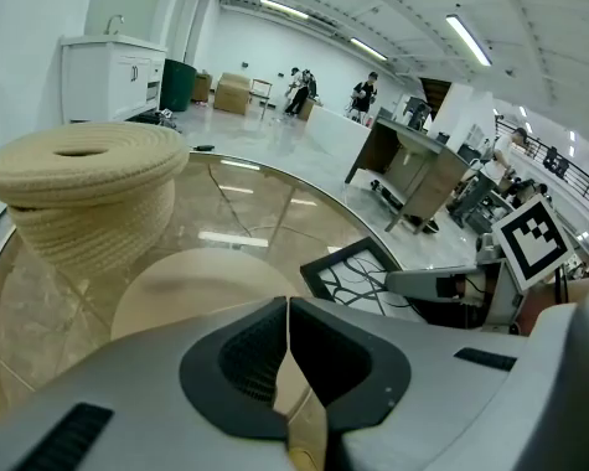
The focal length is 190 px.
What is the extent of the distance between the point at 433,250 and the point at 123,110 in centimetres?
291.5

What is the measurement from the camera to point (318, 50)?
3.783 m

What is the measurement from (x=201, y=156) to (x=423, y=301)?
19.10 inches

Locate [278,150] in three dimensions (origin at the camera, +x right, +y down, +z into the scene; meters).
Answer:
(-0.181, -0.970, 1.996)

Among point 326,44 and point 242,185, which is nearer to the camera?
point 242,185

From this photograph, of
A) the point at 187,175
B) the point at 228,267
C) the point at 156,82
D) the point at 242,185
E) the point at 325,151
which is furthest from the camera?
the point at 325,151

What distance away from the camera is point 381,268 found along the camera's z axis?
23.8cm

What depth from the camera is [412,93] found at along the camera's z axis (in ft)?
15.680

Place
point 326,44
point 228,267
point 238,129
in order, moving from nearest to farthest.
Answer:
1. point 228,267
2. point 238,129
3. point 326,44

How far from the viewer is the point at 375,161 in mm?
1833

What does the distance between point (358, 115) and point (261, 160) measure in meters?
2.654

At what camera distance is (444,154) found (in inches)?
39.39

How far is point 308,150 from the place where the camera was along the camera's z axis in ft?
7.968

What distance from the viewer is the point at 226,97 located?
8.603 ft

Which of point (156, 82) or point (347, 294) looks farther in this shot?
point (156, 82)

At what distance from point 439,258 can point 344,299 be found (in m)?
1.802

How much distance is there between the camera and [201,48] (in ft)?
9.165

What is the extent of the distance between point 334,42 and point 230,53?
2.962 meters

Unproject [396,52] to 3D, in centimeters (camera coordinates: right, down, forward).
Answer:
(277.8, -467.1, 321.7)

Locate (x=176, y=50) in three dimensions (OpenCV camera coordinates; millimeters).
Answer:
(-2150, -3323, 2055)

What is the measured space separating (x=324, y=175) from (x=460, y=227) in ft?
8.594

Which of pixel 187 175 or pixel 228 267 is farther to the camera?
pixel 228 267

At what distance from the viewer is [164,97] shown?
1.684 metres
